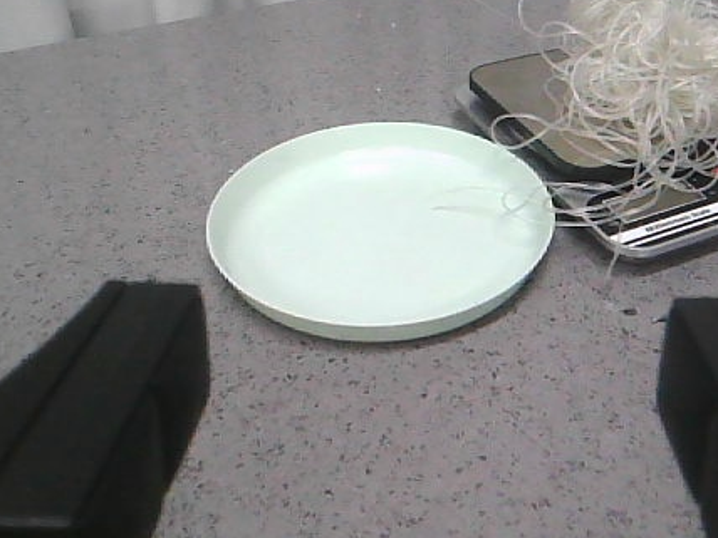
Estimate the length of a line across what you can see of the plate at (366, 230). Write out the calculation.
Real size ≈ 18.3 cm
Edges: (207, 232), (552, 232)
Size in pixels = 552 − 207 = 345 px
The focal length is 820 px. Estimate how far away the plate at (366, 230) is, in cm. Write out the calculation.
Distance from the camera = focal length × real size / size in pixels = 820 × 18.3 / 345 = 43.5 cm
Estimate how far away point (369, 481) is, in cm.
32.3
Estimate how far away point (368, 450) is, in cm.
33.6
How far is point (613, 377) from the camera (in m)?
0.367
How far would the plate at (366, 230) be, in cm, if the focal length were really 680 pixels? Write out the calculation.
Distance from the camera = focal length × real size / size in pixels = 680 × 18.3 / 345 = 36.1 cm
